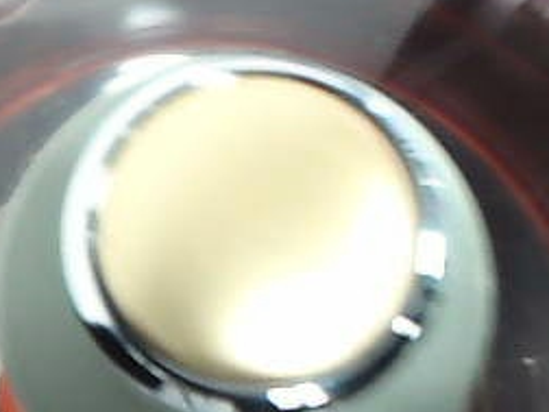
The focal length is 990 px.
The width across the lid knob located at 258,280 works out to 0.039 m.
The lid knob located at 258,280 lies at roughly 0.119 m from the camera.
